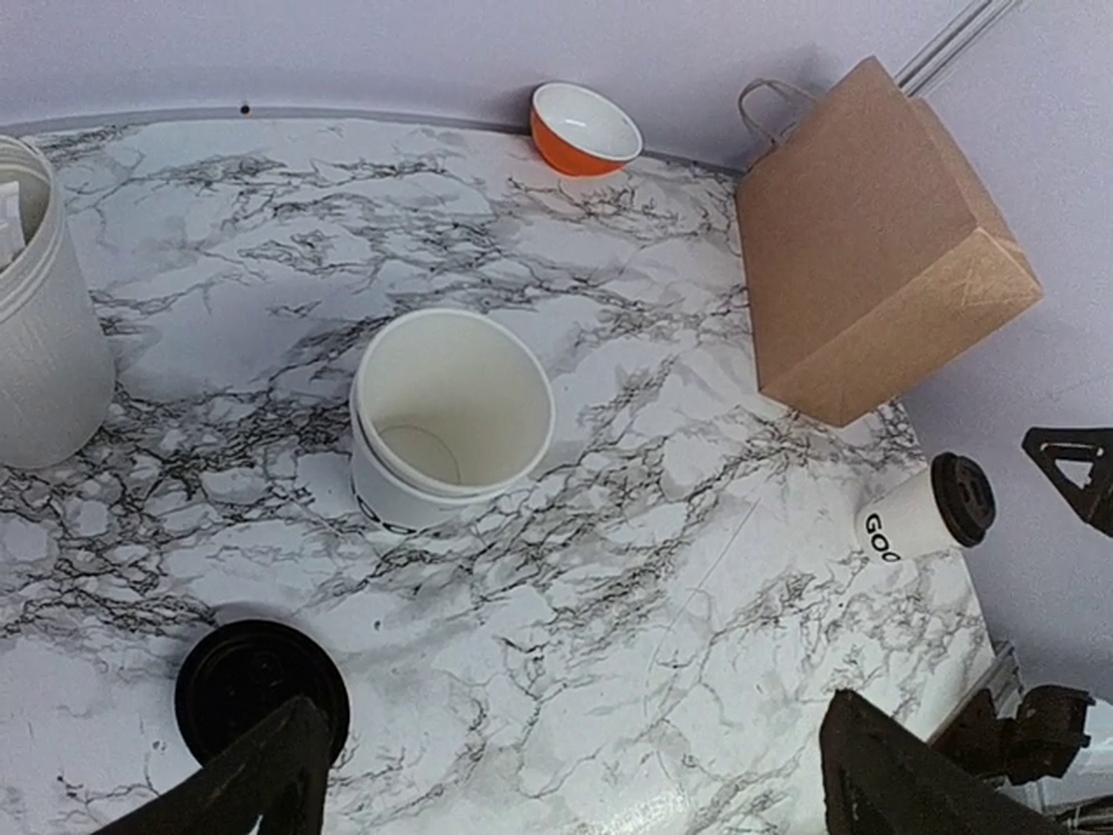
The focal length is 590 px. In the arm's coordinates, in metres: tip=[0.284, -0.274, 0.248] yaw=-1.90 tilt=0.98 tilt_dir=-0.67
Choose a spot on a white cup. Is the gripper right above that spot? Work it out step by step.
White cup: pixel (454, 416)
Spot straight below the gripper: (376, 708)
Gap right in the picture ≈ 0.022 m
Gap up in the picture ≈ 0.158 m
Picture right, in the arm's axes = (cos(yaw), sin(yaw)) = (cos(-1.90), sin(-1.90)) = (-0.323, -0.946)
Picture up, in the arm's axes = (-sin(yaw), cos(yaw)) = (0.946, -0.323)
Move = gap right × picture right + gap up × picture up = 0.022 × (-0.323, -0.946) + 0.158 × (0.946, -0.323) = (0.142, -0.072) m
Goal = tip + move = (0.284, -0.274) + (0.142, -0.072) = (0.426, -0.346) m
Length of the move = √(0.142² + (-0.072)²) = 0.159 m
Lined up (within 0.02 m)? 0.159 ≥ 0.02, so no
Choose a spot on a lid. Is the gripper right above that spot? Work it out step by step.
Lid: pixel (249, 665)
Spot straight below the gripper: (376, 708)
Gap right in the picture ≈ -0.070 m
Gap up in the picture ≈ 0.014 m
Picture right, in the arm's axes = (cos(yaw), sin(yaw)) = (cos(-1.90), sin(-1.90)) = (-0.323, -0.946)
Picture up, in the arm's axes = (-sin(yaw), cos(yaw)) = (0.946, -0.323)
Move = gap right × picture right + gap up × picture up = -0.070 × (-0.323, -0.946) + 0.014 × (0.946, -0.323) = (0.036, 0.062) m
Goal = tip + move = (0.284, -0.274) + (0.036, 0.062) = (0.320, -0.212) m
Length of the move = √(0.036² + 0.062²) = 0.072 m
Lined up (within 0.02 m)? 0.072 ≥ 0.02, so no
